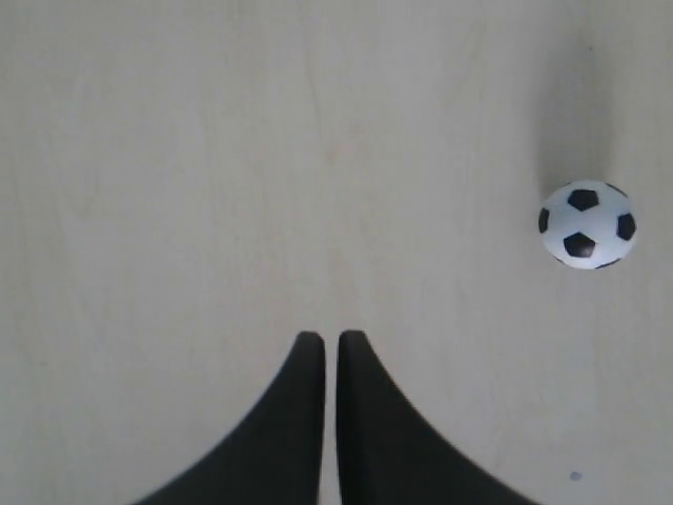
The z-distance from the camera to point (92, 116) is 10.1 inches.
From where the picture was taken, point (182, 345) is about 10.2 inches away.
Measured point to point, point (285, 329) and point (206, 380) are 1.9 inches apart.
A straight line from point (102, 289) to point (250, 468) would be 8.8 inches long.
Between point (250, 468) and point (102, 289), the object deeper in the scene is point (102, 289).
The camera sees point (206, 380) at a depth of 10.2 inches.
Measured in 3D, the distance from point (575, 32) to point (182, 345) is 9.1 inches.
In camera coordinates, point (575, 32) has a depth of 8.8 inches.
